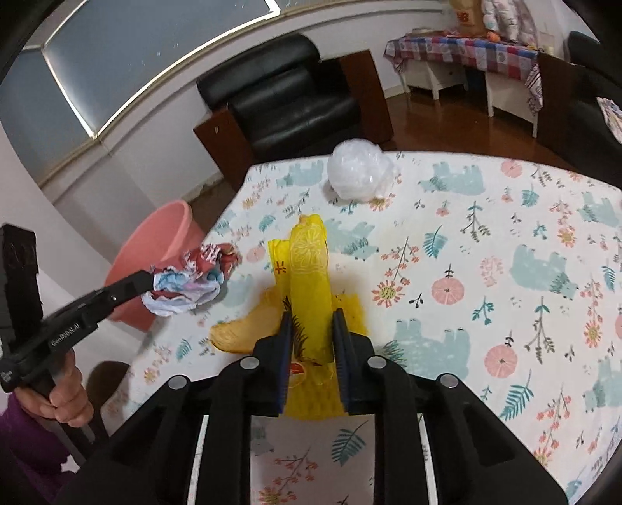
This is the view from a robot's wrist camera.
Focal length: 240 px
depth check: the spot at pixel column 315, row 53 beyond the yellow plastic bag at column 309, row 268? yes
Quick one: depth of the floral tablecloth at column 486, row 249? It's about 144 millimeters away.
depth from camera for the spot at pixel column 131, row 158 I'd estimate 1327 millimeters.
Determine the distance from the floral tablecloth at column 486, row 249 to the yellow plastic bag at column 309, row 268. It comes to 133 millimeters.
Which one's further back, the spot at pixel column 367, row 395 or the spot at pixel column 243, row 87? I think the spot at pixel column 243, row 87.
